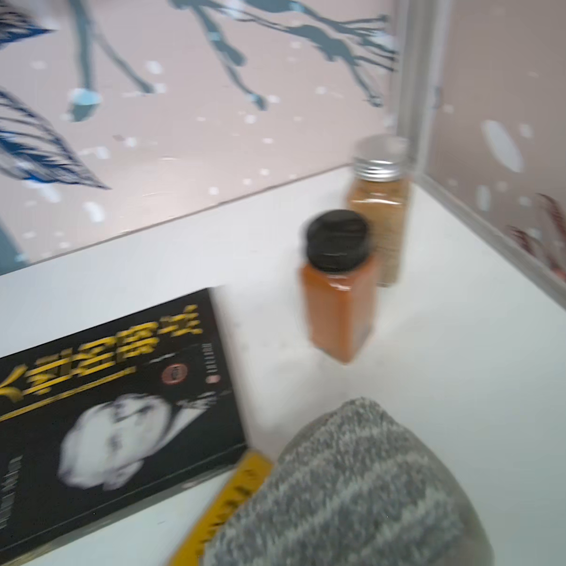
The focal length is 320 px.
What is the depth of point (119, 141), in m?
0.390
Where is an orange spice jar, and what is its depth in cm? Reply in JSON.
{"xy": [337, 298], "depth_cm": 19.8}
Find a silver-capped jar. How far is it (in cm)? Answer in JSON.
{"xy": [378, 211], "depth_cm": 23.6}
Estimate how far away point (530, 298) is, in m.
0.248
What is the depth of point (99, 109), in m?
0.365
